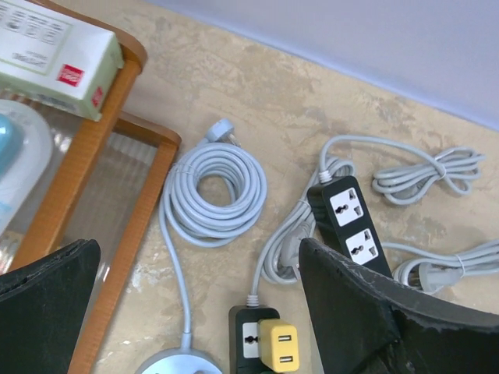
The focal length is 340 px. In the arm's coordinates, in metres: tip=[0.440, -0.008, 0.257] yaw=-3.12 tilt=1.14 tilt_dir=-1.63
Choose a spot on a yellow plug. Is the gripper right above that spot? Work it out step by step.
Yellow plug: at (277, 333)
Going straight down, the gripper lands at: (169, 275)
Gap right in the image: about 0.096 m
Gap up in the image: about -0.054 m
Image right, in the arm's axes = (cos(yaw), sin(yaw)) = (cos(-3.12), sin(-3.12)) = (-1.000, -0.022)
Image up, in the arm's axes = (-sin(yaw), cos(yaw)) = (0.022, -1.000)
Move = gap right * image right + gap up * image up = 0.096 * (-1.000, -0.022) + (-0.054) * (0.022, -1.000) = (-0.097, 0.052) m
Goal = tip + move = (0.440, -0.008) + (-0.097, 0.052) = (0.343, 0.044) m
Length of the move = sqrt((-0.097)^2 + 0.052^2) = 0.110 m
Lined up (within 0.02 m)? 0.110 >= 0.02, so no
